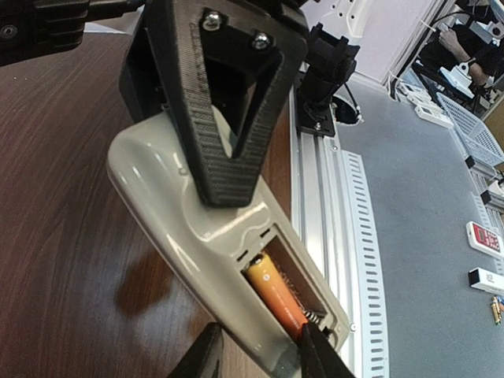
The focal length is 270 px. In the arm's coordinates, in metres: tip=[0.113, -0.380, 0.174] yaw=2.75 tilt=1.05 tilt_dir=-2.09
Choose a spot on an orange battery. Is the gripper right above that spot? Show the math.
Orange battery: pixel (263, 276)
Spot straight below the gripper: (261, 334)
Error right in the picture ≈ -0.004 m
Error up in the picture ≈ 0.018 m
Picture right, in the arm's axes = (cos(yaw), sin(yaw)) = (cos(2.75), sin(2.75)) = (-0.924, 0.382)
Picture up, in the arm's axes = (-sin(yaw), cos(yaw)) = (-0.382, -0.924)
Move = error right × picture right + error up × picture up = -0.004 × (-0.924, 0.382) + 0.018 × (-0.382, -0.924) = (-0.003, -0.018) m
New position = tip + move = (0.113, -0.380) + (-0.003, -0.018) = (0.110, -0.398) m
Length of the move = √((-0.003)² + (-0.018)²) = 0.018 m
Lined up (within 0.02 m)? 0.018 < 0.02, so yes
